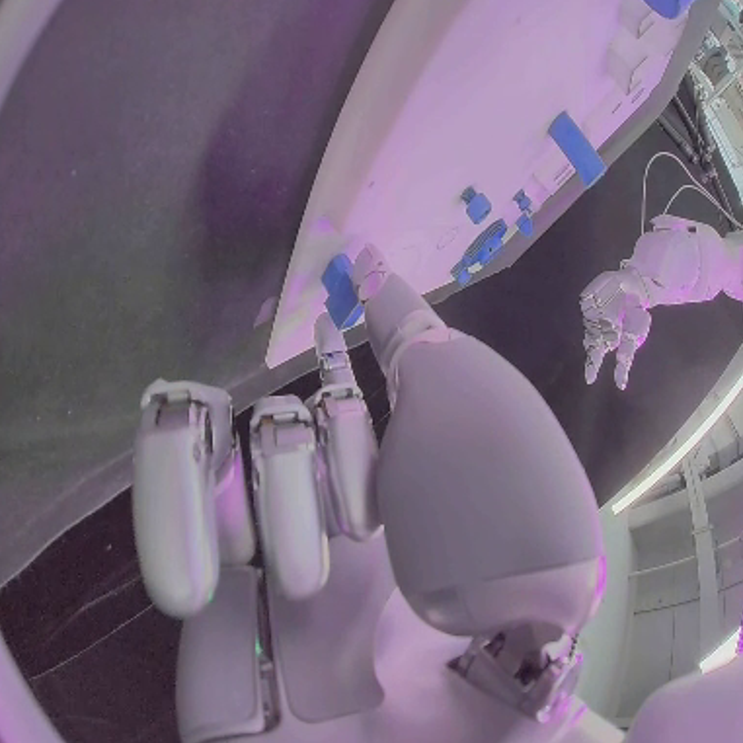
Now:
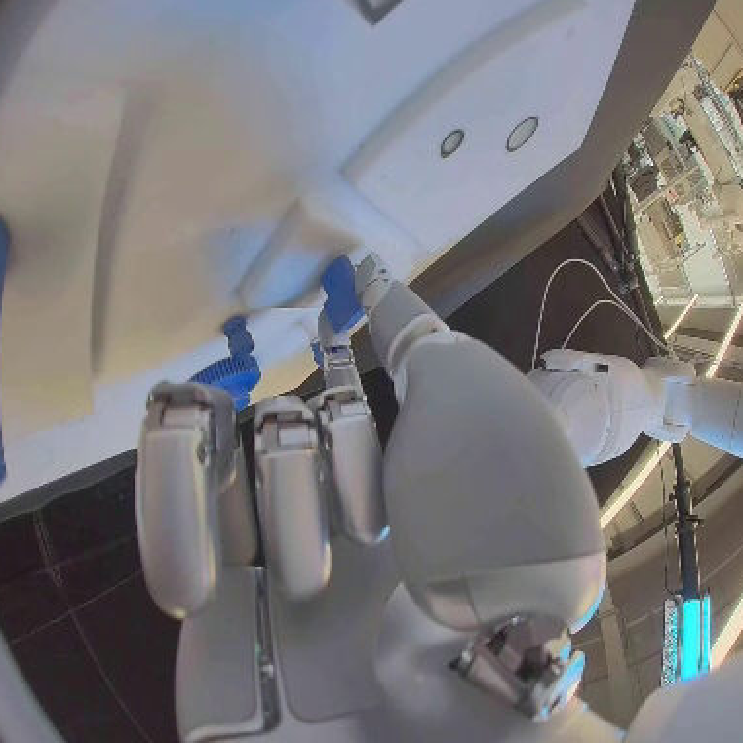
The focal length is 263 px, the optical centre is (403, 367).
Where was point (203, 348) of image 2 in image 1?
[503, 203]
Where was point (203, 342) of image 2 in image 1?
[506, 198]
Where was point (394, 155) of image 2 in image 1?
[600, 113]
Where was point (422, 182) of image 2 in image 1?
[601, 121]
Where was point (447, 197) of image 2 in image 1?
[605, 125]
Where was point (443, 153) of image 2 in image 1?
[612, 109]
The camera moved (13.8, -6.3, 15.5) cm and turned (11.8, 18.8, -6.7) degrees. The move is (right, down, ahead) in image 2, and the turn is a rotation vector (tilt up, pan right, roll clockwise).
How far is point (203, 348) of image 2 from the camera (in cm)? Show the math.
In image 1: (503, 203)
Lens distortion: too large to triangulate
Depth ≈ 12.1 cm
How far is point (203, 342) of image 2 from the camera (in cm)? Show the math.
In image 1: (506, 198)
Lens distortion: too large to triangulate
Depth ≈ 11.7 cm
